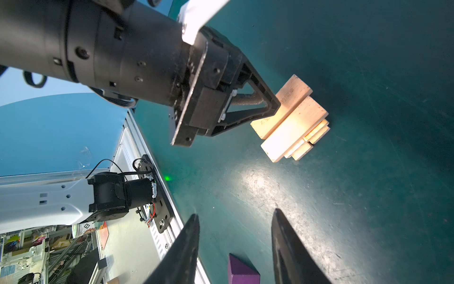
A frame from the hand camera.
Q: What translation, sideways and vertical only, points the jaws at the purple block?
A: Right 21 mm; down 186 mm
Q: What's the along-axis gap between the gripper tips and the purple block?
A: About 54 mm
